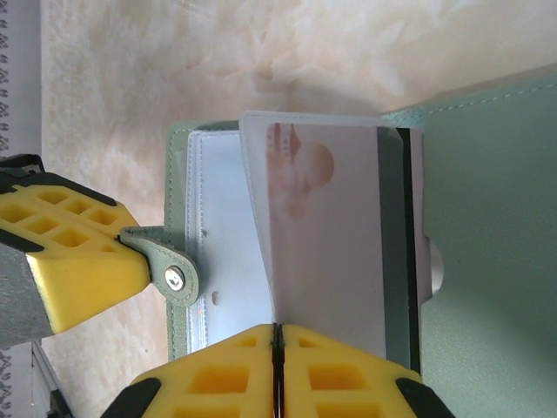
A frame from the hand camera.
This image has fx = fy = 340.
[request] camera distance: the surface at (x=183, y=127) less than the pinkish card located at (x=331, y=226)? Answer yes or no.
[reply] no
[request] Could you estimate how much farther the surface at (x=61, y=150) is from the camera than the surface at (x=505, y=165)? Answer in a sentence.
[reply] The surface at (x=61, y=150) sits 37.8 cm further back.
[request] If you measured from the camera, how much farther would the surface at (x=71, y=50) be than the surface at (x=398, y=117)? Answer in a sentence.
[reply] It's 30.6 cm deeper.
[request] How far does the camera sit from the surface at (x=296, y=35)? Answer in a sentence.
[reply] The depth is 15.4 cm.
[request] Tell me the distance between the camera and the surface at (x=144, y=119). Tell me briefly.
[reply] 27.3 cm.
